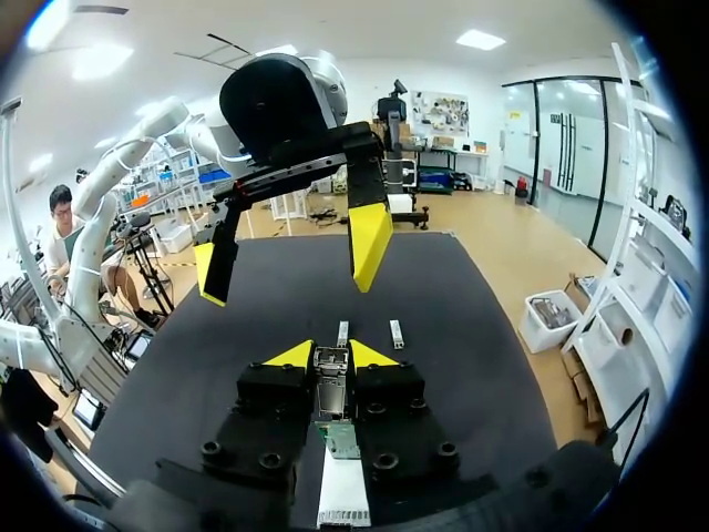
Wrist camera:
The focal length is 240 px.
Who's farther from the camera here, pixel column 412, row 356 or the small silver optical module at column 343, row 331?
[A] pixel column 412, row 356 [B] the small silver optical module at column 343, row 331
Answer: B
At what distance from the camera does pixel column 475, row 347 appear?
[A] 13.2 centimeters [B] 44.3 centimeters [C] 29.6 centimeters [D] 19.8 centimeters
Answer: C
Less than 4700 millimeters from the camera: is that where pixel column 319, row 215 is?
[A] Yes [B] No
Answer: A
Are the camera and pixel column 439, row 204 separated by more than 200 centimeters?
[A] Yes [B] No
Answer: A
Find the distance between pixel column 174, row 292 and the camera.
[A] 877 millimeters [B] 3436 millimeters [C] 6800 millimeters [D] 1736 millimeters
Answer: D
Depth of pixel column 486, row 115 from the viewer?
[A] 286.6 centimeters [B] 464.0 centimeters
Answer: A
